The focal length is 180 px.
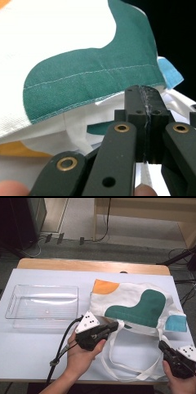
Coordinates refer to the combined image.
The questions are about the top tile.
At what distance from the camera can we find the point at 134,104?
0.308ft

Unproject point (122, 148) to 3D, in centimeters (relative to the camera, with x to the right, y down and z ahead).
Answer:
(0.9, 1.8, 6.3)

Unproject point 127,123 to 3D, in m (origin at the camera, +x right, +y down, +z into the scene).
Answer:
(0.013, 0.011, 0.078)

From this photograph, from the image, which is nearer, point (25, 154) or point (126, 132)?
point (126, 132)

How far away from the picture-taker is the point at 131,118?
0.083 meters

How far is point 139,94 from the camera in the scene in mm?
113

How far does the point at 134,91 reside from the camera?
0.122 meters

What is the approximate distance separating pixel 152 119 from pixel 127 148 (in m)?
0.026

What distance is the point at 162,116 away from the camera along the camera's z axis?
8.0 cm

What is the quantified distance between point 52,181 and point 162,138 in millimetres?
52

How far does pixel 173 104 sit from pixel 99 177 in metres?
0.248

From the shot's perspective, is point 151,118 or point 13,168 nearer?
point 151,118

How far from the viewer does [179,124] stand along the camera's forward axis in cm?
7.5

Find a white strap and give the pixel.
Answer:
(145,173)

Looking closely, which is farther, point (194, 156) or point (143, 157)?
point (143, 157)

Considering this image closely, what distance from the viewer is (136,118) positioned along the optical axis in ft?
0.270

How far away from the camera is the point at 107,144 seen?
0.214 feet
